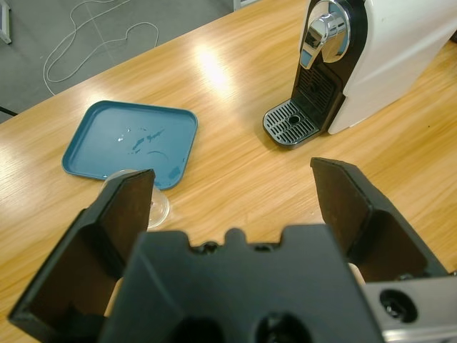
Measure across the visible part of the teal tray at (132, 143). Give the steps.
Actual size ≈ 23.9 cm
Opposite edges: (74, 133), (190, 152)
Size in pixels = √((190 - 74)² + (152 - 133)²) = 118 px
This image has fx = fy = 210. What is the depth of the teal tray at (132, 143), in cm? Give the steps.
Distance from the camera = focal length · actual size / size in pixels = 210 · 23.9 / 118 = 42.5 cm
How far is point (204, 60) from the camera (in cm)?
47.8
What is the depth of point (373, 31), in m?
0.203
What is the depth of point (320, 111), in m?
0.332
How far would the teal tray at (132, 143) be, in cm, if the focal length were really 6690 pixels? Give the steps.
Distance from the camera = focal length · actual size / size in pixels = 6690 · 23.9 / 118 = 1355.0 cm
